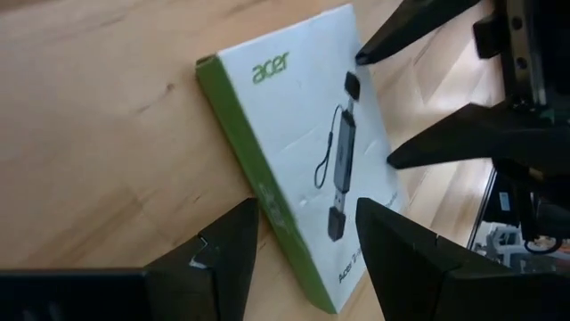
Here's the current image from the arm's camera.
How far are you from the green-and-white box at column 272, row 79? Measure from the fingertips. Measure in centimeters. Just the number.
5
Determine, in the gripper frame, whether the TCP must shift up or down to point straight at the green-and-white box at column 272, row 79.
up
